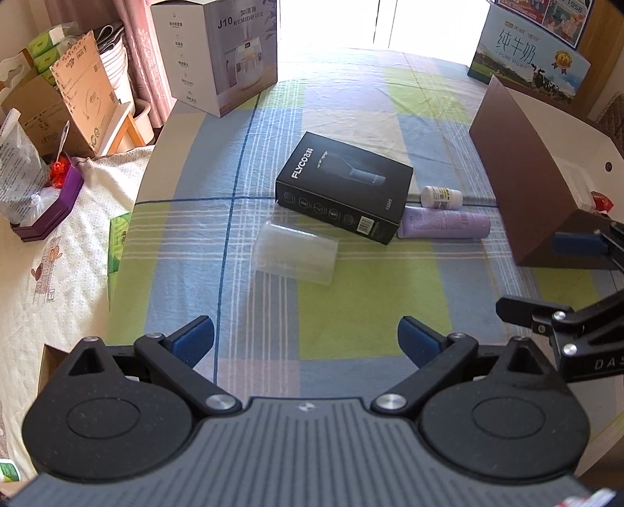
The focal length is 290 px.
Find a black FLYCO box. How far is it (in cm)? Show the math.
Position in the image: (344, 187)
Edges: (285, 163), (404, 208)
Span in the image = √((404 − 285)² + (208 − 163)²) = 127 px
Actual span ≈ 12.4 cm
Depth = focal length × actual span / span in the image = 290 × 12.4 / 127 = 28.3 cm
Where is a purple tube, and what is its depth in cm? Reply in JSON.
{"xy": [445, 223], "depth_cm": 28.9}
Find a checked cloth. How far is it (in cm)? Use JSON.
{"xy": [351, 308], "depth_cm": 25.8}
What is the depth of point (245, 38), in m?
0.311
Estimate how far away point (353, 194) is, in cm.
26.8
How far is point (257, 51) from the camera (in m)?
0.346
